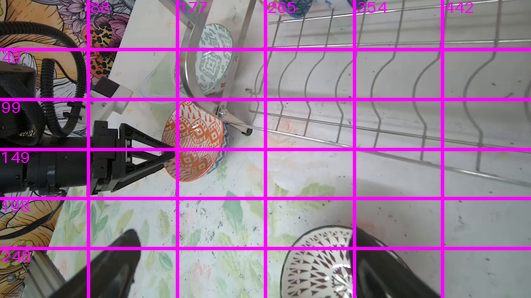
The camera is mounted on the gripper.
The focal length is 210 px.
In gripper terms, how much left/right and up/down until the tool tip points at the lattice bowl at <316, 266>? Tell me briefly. Approximately 3 inches to the right and 5 inches down.
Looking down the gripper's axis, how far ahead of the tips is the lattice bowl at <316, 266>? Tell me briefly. 3 inches ahead.
